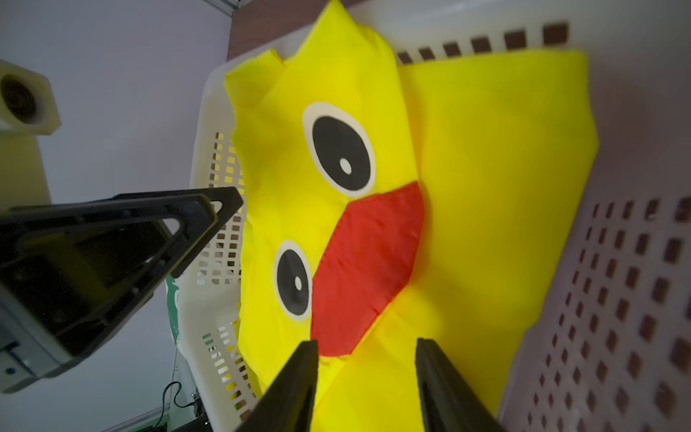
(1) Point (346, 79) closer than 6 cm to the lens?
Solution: no
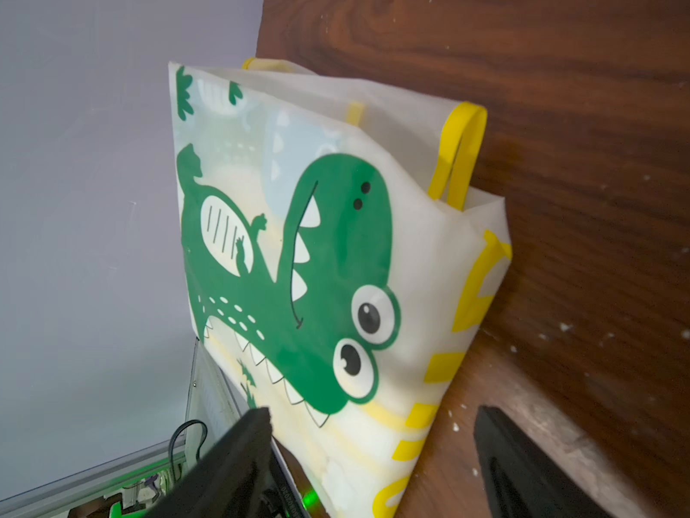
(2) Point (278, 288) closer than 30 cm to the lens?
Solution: yes
